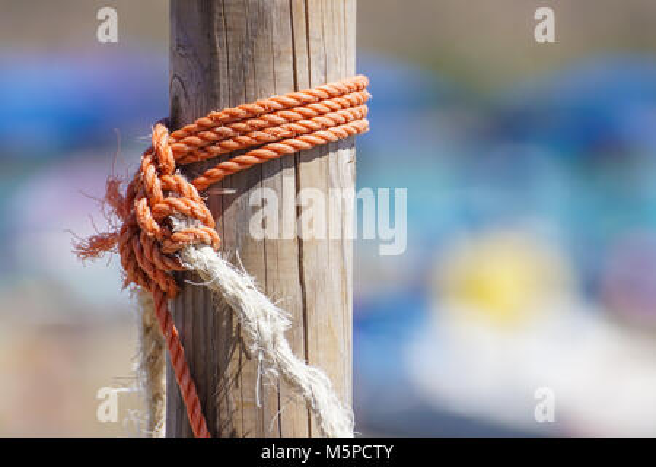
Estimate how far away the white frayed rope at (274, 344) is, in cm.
150.2
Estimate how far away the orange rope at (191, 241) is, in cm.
151.4
